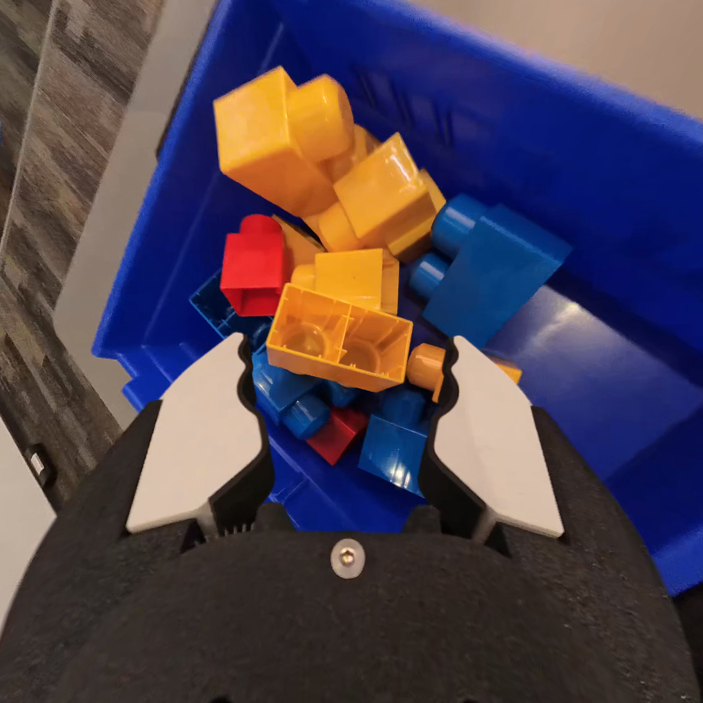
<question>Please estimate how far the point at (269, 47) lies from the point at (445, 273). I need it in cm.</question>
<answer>Close to 13.7 cm.</answer>
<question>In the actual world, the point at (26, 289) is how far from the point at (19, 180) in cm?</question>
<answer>It's about 66.7 cm.</answer>
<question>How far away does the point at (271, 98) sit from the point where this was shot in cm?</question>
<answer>About 12.3 cm.</answer>
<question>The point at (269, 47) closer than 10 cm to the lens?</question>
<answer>No.</answer>
